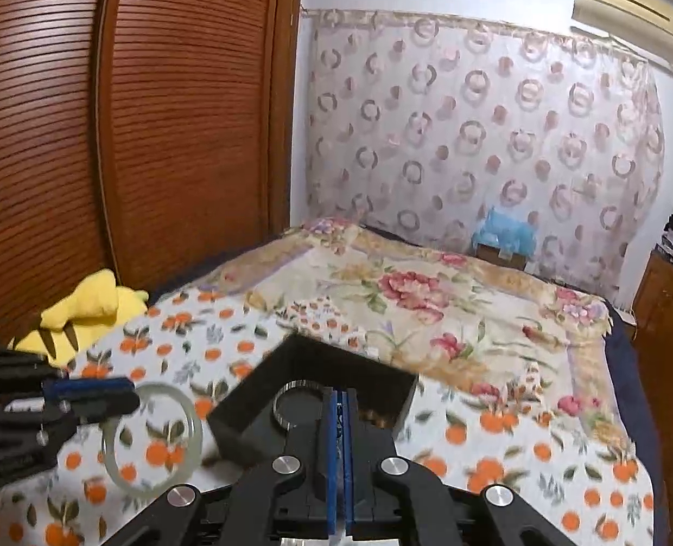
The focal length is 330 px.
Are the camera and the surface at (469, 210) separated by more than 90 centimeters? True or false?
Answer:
true
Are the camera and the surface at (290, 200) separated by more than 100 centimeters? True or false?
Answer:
true
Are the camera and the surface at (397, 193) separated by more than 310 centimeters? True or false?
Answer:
false
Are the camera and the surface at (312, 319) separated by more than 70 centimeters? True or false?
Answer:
true
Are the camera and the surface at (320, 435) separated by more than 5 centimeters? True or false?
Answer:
true
